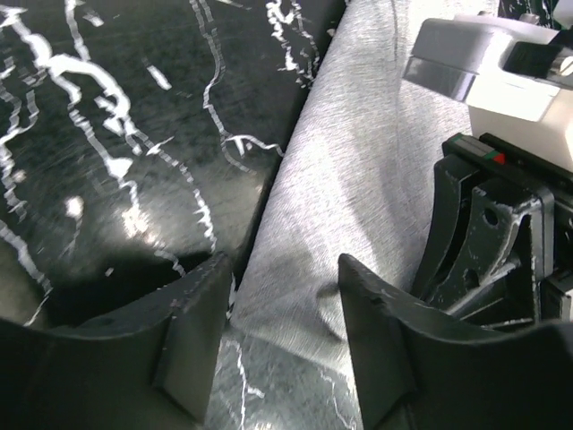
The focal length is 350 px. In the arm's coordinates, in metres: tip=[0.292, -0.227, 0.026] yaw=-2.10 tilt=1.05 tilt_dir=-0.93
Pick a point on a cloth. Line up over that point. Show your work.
Cloth: pixel (353, 192)
Where the gripper would land: (267, 261)
Gap right in the image ≈ 0.049 m
Gap up in the image ≈ 0.035 m
Image right, in the arm's axes = (cos(yaw), sin(yaw)) = (cos(-2.10), sin(-2.10)) = (-0.505, -0.863)
Image up, in the arm's axes = (-sin(yaw), cos(yaw)) = (0.863, -0.505)
Move = gap right × image right + gap up × image up = 0.049 × (-0.505, -0.863) + 0.035 × (0.863, -0.505) = (0.005, -0.060) m
Goal = tip + move = (0.292, -0.227) + (0.005, -0.060) = (0.297, -0.287) m
Distance to move = √(0.005² + (-0.060)²) = 0.060 m
Lined up to begin with (within 0.02 m)? 0.060 ≥ 0.02, so no
